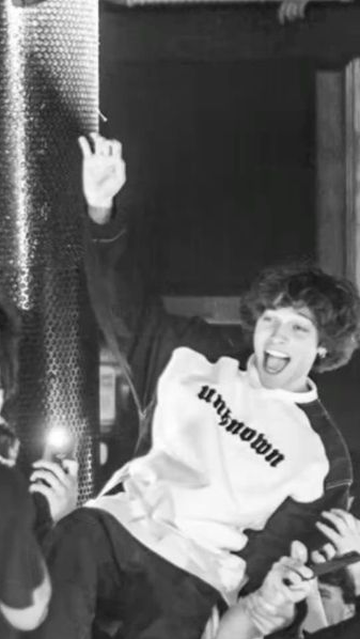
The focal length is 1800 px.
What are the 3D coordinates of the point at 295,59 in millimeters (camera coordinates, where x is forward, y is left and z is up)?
(5542, -349, 787)

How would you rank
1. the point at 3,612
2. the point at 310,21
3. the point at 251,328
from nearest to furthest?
the point at 3,612 → the point at 251,328 → the point at 310,21

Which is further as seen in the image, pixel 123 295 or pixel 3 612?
pixel 123 295

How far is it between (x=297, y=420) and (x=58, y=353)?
2.26ft

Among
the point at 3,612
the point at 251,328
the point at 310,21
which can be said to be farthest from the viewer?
the point at 310,21

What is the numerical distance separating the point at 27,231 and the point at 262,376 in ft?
2.30

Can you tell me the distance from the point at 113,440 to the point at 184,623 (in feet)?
3.85

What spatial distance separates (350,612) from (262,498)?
434 millimetres

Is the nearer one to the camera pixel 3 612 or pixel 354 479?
pixel 3 612

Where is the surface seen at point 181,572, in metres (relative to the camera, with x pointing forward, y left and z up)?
(4.27, 0.00, -0.60)

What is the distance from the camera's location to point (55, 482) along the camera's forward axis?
448 cm

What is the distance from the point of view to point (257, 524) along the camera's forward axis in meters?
4.24

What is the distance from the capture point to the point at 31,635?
416 centimetres

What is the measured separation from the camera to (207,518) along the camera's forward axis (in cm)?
424

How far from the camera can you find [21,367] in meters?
4.52

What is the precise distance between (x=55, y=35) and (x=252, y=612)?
152 centimetres

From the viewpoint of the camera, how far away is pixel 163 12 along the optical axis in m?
5.42

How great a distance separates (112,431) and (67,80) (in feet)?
4.19

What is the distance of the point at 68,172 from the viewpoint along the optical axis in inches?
180

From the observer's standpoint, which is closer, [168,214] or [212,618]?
[212,618]

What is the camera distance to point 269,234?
562 cm

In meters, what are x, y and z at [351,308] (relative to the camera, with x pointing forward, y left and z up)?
(4.31, -0.41, 0.03)

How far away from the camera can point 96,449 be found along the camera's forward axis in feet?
15.7
